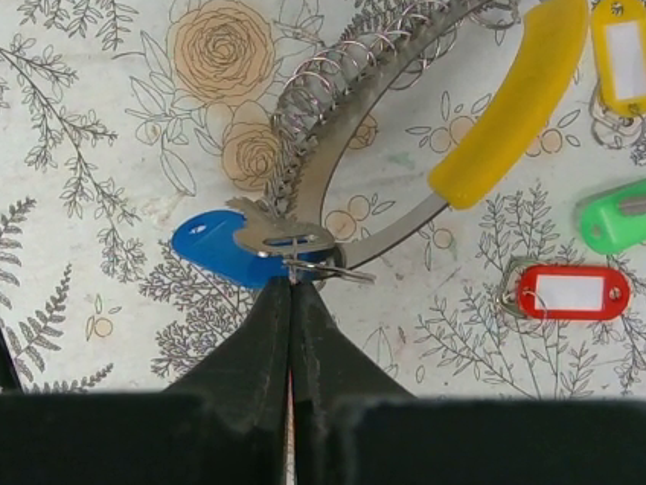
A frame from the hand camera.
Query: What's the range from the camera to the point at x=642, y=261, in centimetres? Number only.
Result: 25.3
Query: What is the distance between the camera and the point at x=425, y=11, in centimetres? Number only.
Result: 22.5
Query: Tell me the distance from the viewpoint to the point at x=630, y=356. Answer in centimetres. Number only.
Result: 26.0
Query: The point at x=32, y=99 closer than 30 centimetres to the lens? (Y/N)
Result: Y
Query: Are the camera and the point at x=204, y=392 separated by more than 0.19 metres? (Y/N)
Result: N
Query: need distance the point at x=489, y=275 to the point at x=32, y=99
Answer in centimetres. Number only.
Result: 19.0
